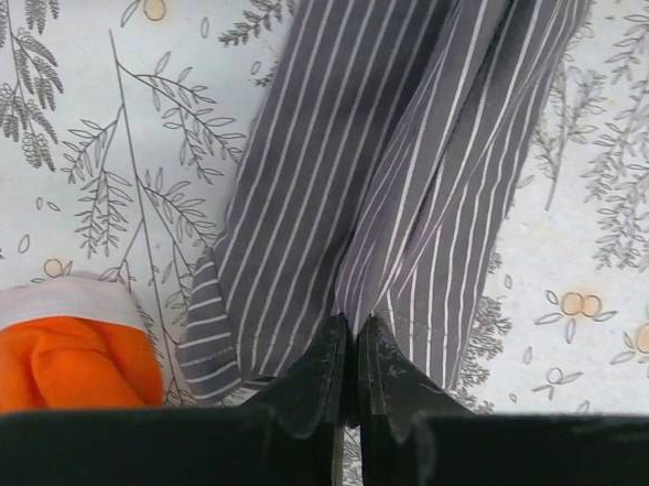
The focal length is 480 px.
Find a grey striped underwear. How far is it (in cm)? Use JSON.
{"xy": [386, 153], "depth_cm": 16.9}
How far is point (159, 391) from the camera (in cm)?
19.1
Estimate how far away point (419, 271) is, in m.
0.182
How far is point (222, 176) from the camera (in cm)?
18.2
